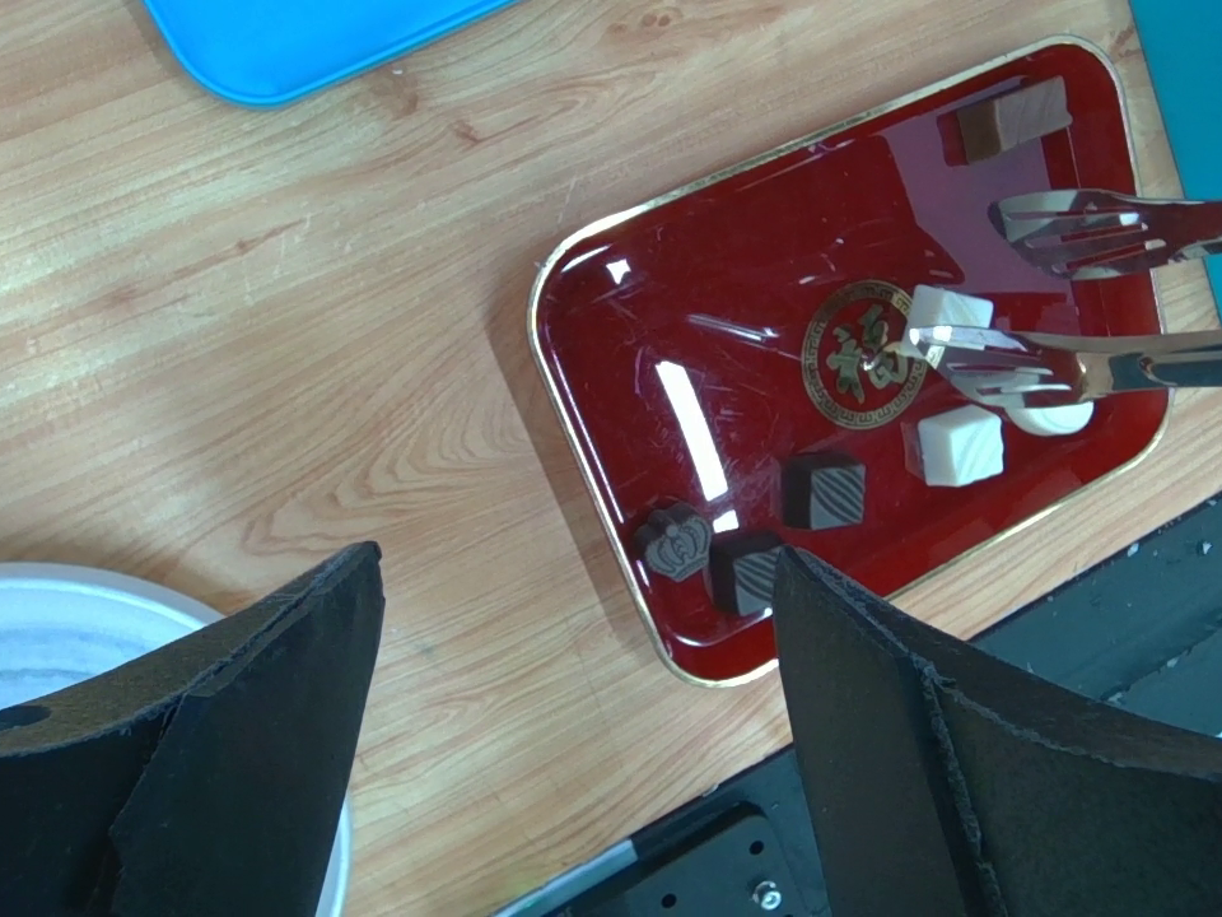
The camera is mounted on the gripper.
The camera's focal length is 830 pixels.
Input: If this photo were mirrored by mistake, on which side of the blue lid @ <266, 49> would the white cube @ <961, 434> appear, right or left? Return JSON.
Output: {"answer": "left"}
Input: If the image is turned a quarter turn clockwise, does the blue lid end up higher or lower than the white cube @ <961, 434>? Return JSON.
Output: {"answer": "higher"}
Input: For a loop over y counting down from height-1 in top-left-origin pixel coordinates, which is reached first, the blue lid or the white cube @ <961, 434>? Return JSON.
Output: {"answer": "the white cube"}
